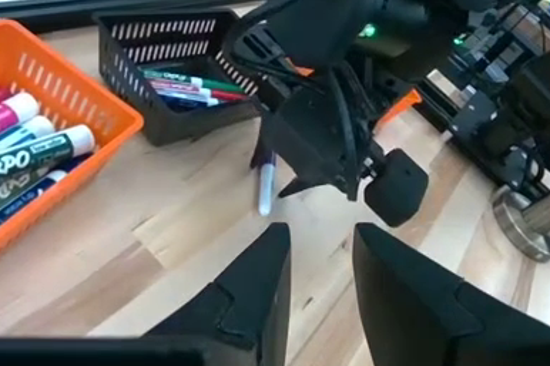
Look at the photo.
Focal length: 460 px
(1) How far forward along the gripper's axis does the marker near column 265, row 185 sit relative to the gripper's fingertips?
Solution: 26.5 centimeters
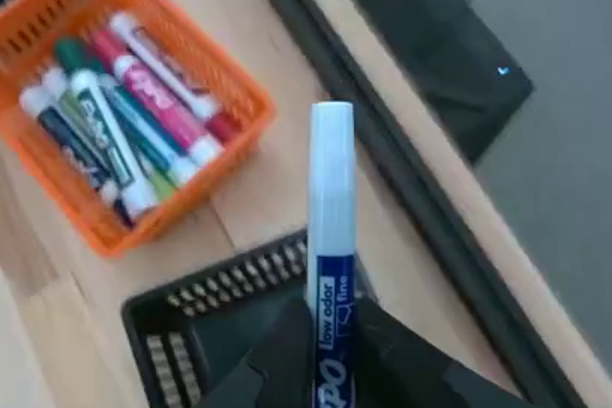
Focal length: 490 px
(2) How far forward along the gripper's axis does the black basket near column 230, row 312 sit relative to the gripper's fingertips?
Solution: 14.0 centimeters
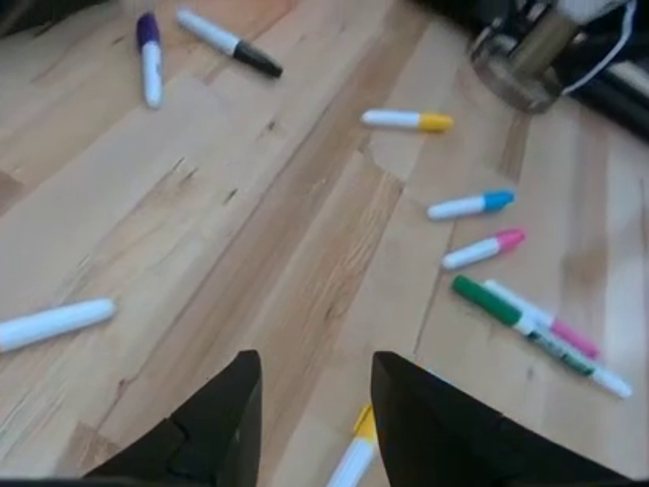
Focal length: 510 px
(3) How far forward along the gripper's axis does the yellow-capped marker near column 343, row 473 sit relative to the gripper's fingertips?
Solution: 9.4 centimeters
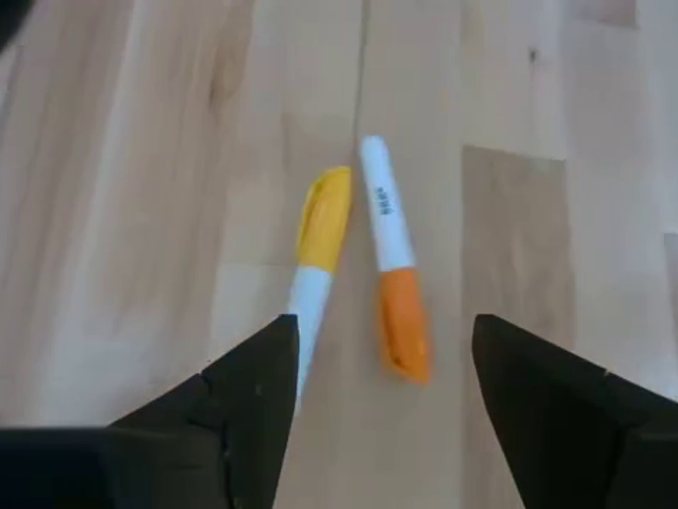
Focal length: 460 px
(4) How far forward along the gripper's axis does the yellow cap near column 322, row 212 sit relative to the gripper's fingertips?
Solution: 5.4 centimeters
